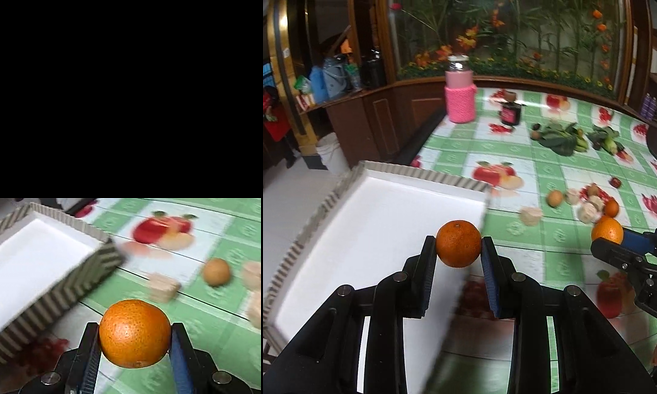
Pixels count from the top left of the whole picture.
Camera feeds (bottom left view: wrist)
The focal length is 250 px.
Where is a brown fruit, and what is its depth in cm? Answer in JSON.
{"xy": [217, 271], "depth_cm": 22.1}
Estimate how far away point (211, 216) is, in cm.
31.5
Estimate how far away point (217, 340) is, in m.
0.19
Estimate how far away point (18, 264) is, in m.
0.33
